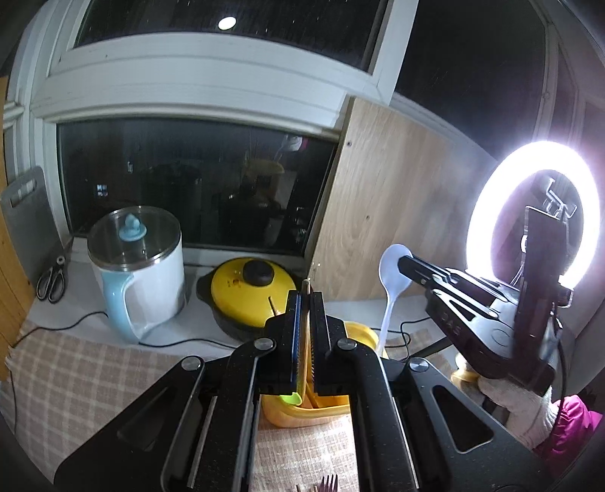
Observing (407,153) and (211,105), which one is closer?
(211,105)

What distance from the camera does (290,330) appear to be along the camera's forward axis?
3.37 inches

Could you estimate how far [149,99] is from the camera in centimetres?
25.3

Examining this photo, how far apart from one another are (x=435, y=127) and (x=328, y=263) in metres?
0.413

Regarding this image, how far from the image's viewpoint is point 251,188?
45.6 cm

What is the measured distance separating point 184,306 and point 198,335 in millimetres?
69

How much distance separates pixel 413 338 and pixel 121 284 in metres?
0.560

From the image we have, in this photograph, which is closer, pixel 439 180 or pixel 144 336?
pixel 144 336

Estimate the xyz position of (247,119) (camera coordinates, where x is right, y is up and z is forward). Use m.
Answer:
(-0.092, 0.196, 0.339)

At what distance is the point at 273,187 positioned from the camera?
18.35 inches

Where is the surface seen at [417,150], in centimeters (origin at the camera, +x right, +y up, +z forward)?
(22.2, 17.2, 39.1)

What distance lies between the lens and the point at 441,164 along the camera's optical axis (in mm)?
421

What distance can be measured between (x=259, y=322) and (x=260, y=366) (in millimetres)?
263

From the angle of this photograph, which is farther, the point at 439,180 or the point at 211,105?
the point at 439,180

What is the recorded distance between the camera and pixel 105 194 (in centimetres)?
36.3

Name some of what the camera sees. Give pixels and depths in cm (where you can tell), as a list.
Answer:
- wooden stick utensil [307, 325]
- yellow holder [302, 411]: 17.1 cm

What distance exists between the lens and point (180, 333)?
33.4cm

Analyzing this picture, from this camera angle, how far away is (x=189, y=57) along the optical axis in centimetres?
23.8
